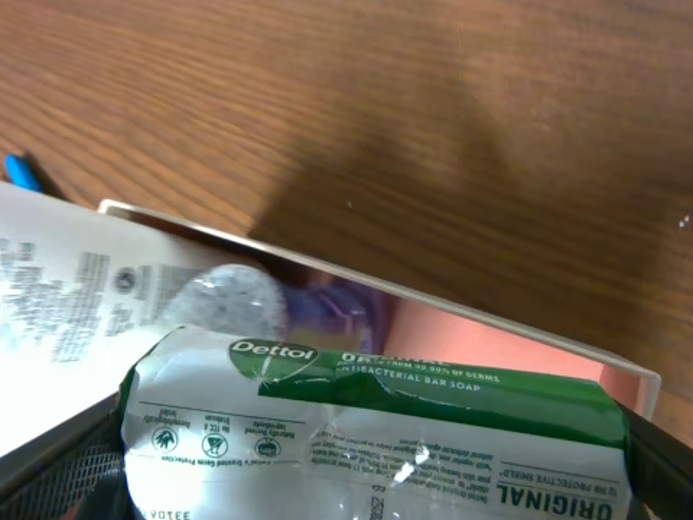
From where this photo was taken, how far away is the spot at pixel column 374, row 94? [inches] The camera is 9.6 inches from the spot at pixel column 374, row 94.
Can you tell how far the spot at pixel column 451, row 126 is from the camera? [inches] Roughly 8.9 inches.
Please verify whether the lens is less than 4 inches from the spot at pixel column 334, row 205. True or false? false
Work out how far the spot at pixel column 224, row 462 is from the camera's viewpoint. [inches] I'd estimate 3.0 inches.
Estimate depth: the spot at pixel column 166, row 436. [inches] Close to 3.1 inches.
